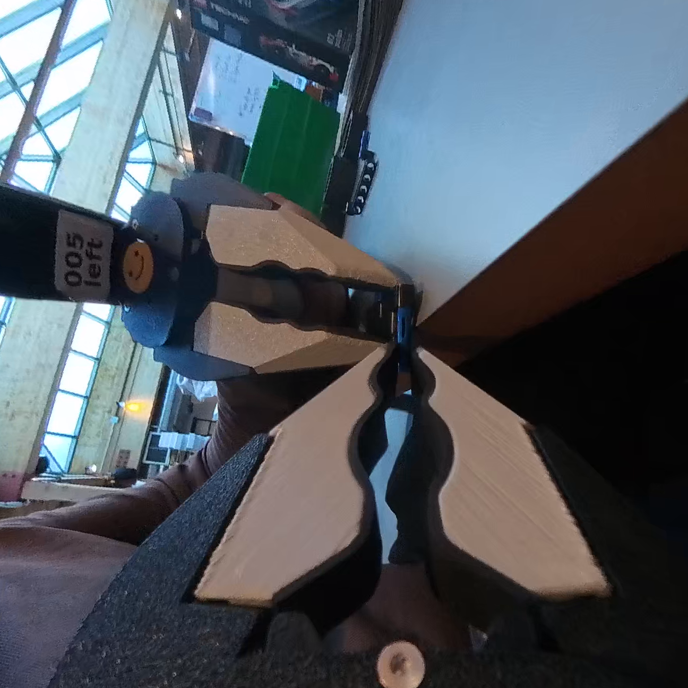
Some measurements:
### How far does the short blue pin at column 404, row 325 lie from the point of view of this shot?
Options: 14.8 cm | 22.4 cm
14.8 cm

### Quick one: depth of the surface at column 555, row 600?
Options: 18.4 cm | 10.1 cm | 3.0 cm | 5.5 cm
5.5 cm

### I want the depth gap: how far behind the surface at column 557, row 197 is the surface at column 453, row 309?
Options: 4.8 cm | 2.9 cm
4.8 cm

### What is the depth value of the surface at column 680, row 448?
Options: 21.0 cm | 6.1 cm | 11.3 cm
21.0 cm

### Compute the depth of the surface at column 483, row 228 in camera coordinates.
Options: 23.8 cm | 5.4 cm | 11.4 cm | 49.9 cm
11.4 cm

### Is it more than 30 cm from the camera to the surface at column 495, row 65?
Options: Yes | No
No

### I'm wondering how far the short blue pin at column 404, row 325 is from the surface at column 557, row 197.
Options: 15.5 cm | 10.6 cm | 4.9 cm | 7.2 cm
7.2 cm

